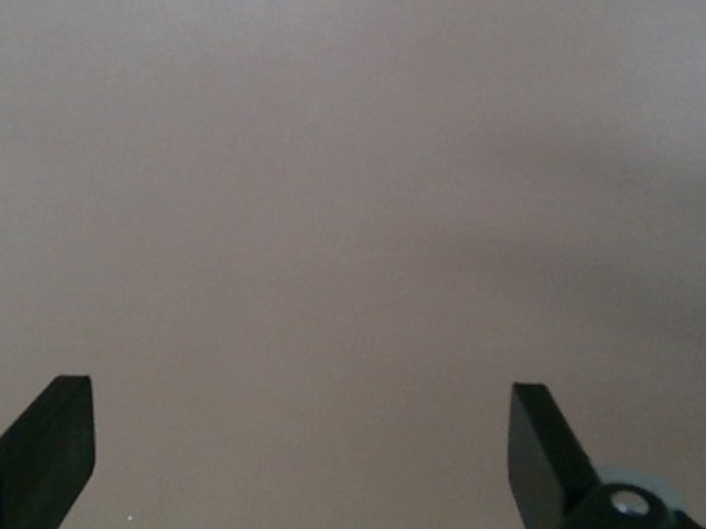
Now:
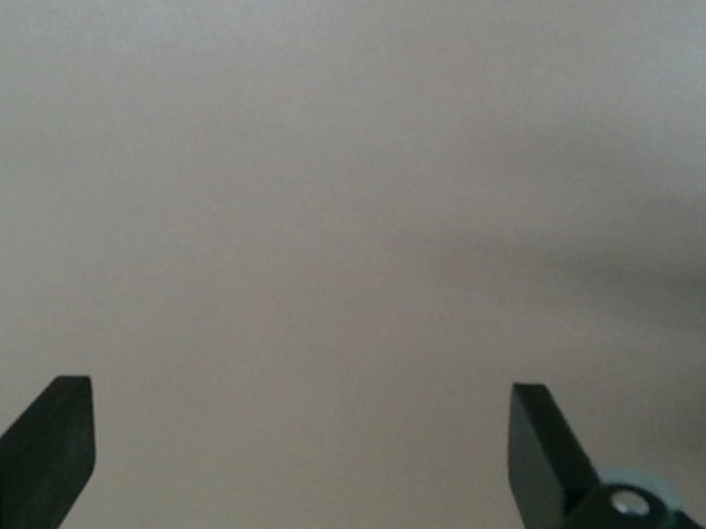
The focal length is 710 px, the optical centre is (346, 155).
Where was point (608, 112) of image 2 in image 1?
[627, 109]
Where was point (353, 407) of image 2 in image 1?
[367, 394]
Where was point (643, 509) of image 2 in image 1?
on the gripper
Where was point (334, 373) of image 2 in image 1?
[350, 359]
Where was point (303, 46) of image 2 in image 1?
[328, 37]
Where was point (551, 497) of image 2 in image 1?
on the gripper
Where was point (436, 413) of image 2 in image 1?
[449, 401]
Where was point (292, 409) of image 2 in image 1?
[307, 394]
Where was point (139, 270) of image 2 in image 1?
[160, 254]
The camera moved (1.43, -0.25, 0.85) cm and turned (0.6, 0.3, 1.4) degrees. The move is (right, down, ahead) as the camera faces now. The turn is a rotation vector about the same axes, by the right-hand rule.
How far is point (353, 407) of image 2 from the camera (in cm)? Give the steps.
In image 1: (367, 394)
Lens distortion: small
With the camera's turn undone = (367, 394) rotated by (-0.6, -0.3, -1.4) degrees = (369, 402)
Parallax in x = 369 - 353 = 16 px
Pixels from centre = 369 - 346 = 23 px
Depth = (focal length * move right - pixels from centre * move ahead) / parallax = (710 * 1.43 - 23 * 0.85) / 16 = (1015.3 - 19.55) / 16 = 995.75 / 16 = 62.2 cm
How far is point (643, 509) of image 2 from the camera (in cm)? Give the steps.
In image 1: it moves with the camera, so can't triangulate
Depth by eye: about 10.4 cm
